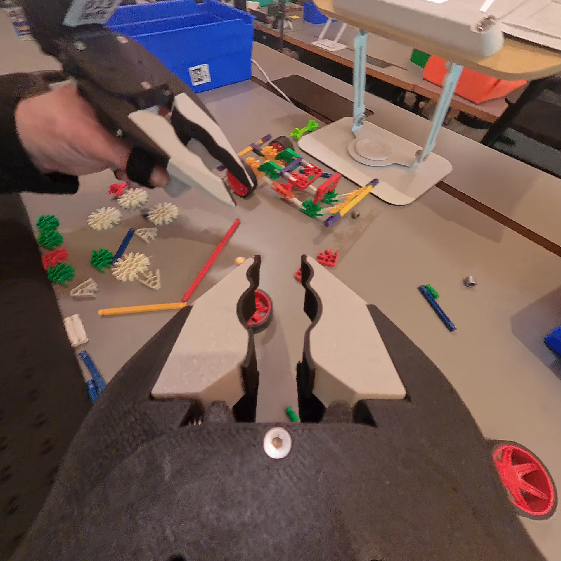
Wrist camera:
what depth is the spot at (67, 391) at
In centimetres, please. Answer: 19.1 centimetres
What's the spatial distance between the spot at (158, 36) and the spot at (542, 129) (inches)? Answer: 53.9 inches
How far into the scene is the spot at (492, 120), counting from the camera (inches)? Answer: 46.4 inches
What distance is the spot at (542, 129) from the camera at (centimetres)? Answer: 93.4 centimetres
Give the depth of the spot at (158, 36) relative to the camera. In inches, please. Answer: 16.2 inches
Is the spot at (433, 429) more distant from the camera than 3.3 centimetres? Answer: yep
